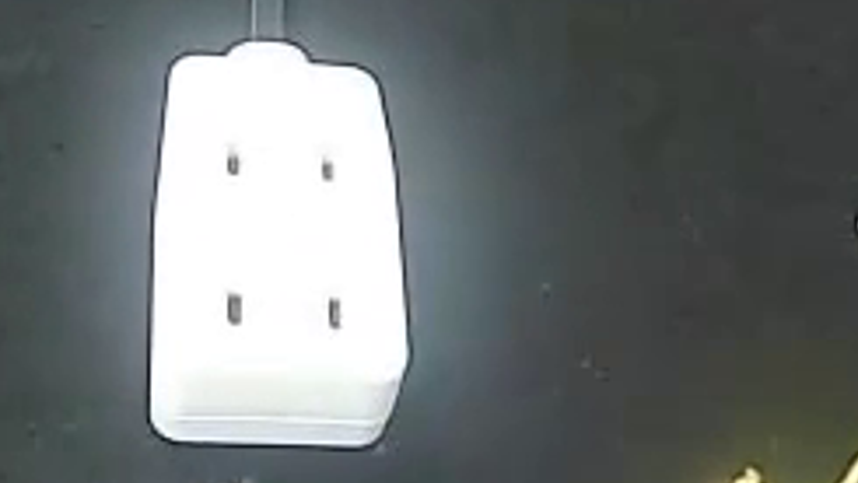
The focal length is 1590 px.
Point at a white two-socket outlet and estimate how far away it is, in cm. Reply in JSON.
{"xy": [281, 295], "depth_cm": 19.1}
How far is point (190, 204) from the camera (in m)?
0.196
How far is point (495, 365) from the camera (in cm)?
22.2
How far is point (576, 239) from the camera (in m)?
0.240
